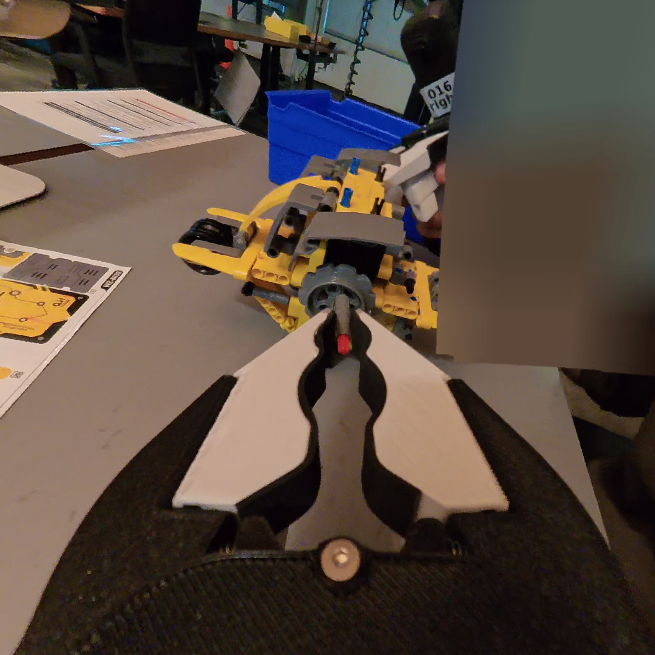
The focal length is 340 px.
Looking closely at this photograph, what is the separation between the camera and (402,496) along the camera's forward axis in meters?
0.065

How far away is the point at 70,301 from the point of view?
0.246m

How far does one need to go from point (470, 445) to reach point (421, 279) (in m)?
0.164

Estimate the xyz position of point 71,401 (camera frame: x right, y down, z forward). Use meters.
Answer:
(-0.139, 0.042, 0.191)

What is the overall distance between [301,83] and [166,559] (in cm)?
565.1

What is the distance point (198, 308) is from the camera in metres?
0.271

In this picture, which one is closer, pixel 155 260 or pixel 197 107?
pixel 155 260

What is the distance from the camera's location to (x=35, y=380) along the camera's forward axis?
196 mm

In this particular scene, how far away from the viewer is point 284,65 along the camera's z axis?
445.9cm

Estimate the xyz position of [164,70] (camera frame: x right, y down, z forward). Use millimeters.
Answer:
(-826, -1305, 1867)

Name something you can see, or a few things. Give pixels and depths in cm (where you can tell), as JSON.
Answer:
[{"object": "yellow model", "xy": [327, 240]}, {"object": "red-tipped axle", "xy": [341, 331], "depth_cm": 13.6}]

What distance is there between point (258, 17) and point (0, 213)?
6.307m

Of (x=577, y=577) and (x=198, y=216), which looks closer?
(x=577, y=577)

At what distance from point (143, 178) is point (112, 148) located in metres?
0.084

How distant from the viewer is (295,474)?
0.222 feet

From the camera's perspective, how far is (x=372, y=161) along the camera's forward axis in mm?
219

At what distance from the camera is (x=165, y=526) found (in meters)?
0.060

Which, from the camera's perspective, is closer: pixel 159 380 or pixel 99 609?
pixel 99 609
